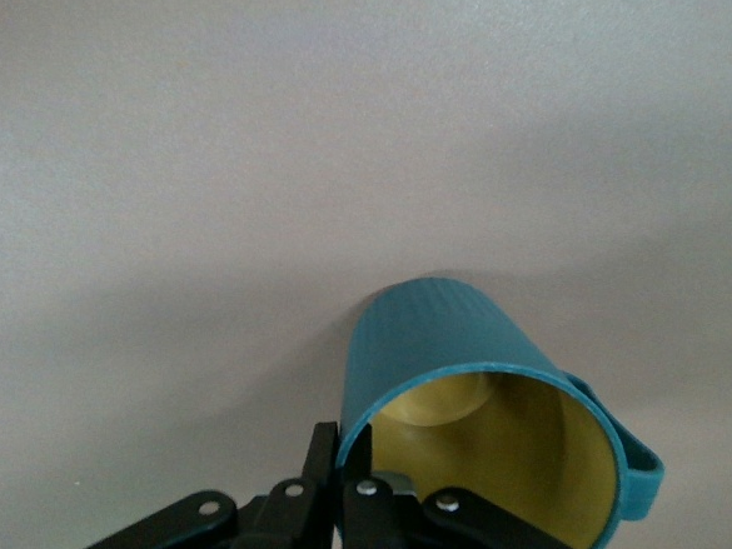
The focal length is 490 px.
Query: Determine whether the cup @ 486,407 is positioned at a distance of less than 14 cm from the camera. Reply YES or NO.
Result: NO
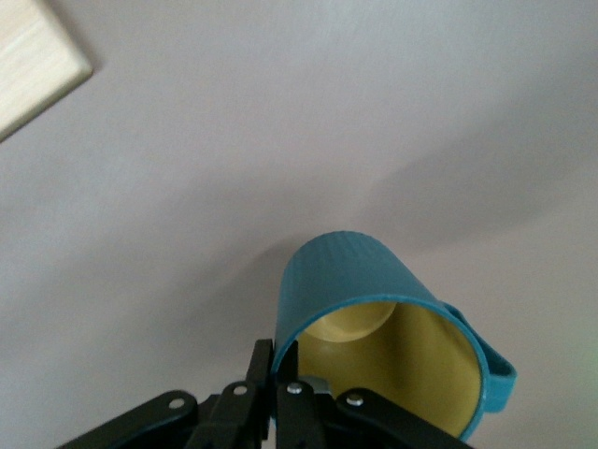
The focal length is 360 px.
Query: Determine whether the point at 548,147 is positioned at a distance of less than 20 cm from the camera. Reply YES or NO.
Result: NO
